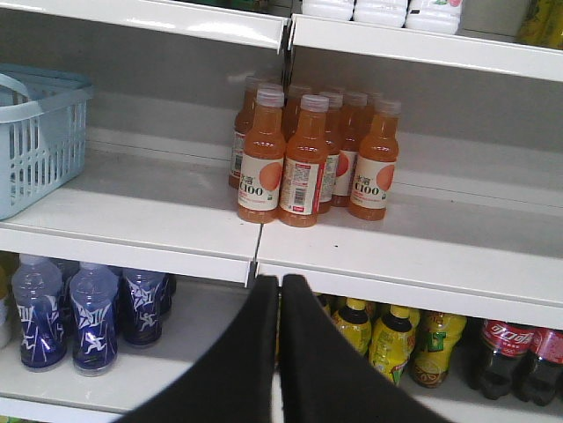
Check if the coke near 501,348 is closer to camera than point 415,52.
nope
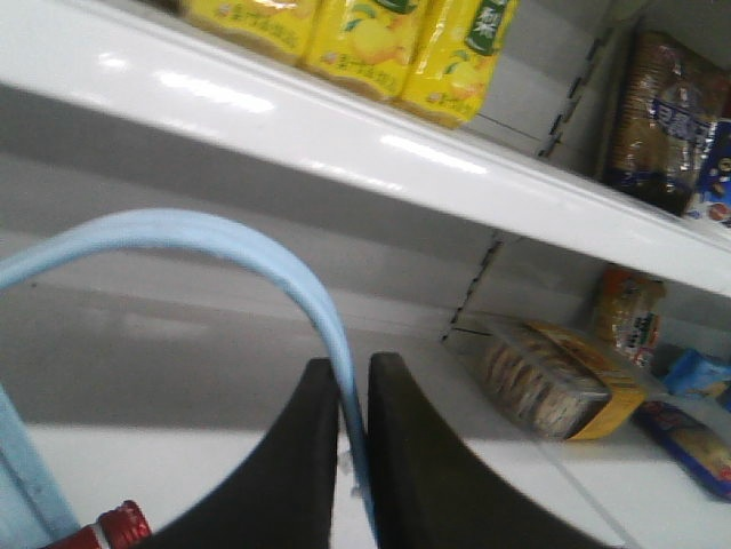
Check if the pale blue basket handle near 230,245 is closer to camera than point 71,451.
yep
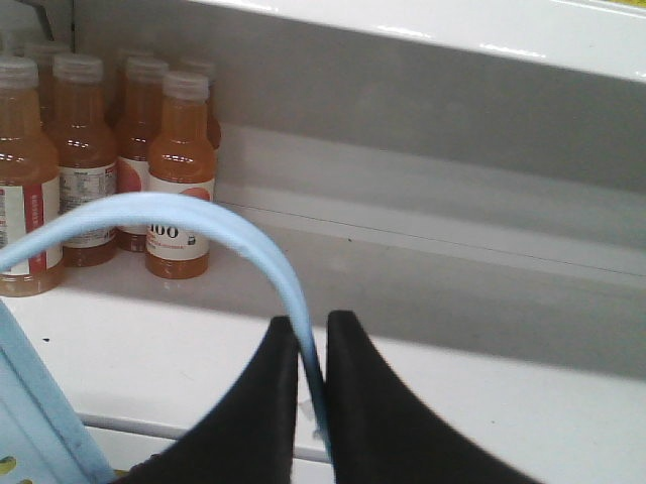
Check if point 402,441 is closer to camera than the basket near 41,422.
yep
